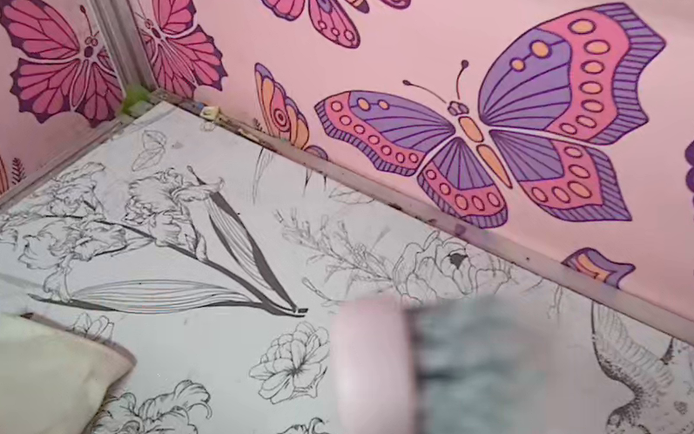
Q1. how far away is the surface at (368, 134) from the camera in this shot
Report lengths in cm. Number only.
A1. 56.7

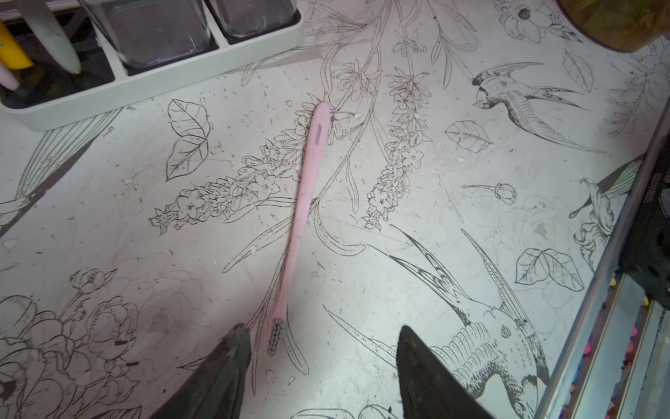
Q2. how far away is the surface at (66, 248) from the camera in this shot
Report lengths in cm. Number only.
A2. 15.0

